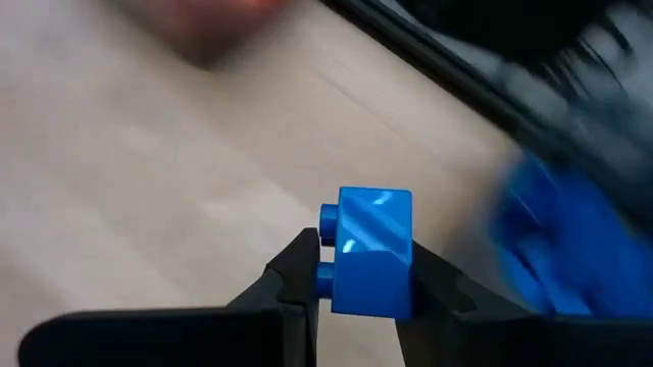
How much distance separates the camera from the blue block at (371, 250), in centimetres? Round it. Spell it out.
Eight centimetres
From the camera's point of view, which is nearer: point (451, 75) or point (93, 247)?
Point (93, 247)
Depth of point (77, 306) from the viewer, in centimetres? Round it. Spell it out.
Nineteen centimetres
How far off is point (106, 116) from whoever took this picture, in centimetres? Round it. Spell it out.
Twenty-three centimetres
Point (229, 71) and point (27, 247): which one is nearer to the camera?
Point (27, 247)
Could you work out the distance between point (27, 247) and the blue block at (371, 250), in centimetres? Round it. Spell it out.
Twenty-three centimetres
